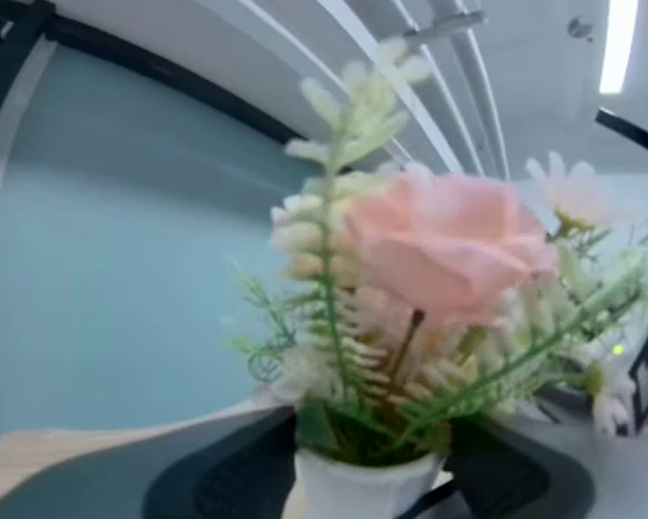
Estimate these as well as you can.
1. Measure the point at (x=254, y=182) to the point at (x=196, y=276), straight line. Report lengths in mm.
about 473 millimeters
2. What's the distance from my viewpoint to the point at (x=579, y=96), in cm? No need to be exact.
about 160 centimeters
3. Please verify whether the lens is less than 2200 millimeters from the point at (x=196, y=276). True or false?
true
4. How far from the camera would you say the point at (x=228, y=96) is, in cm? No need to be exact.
about 96 centimeters
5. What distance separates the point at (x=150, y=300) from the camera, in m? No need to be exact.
about 0.79 meters
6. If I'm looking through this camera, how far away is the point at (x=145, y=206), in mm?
about 796 millimeters
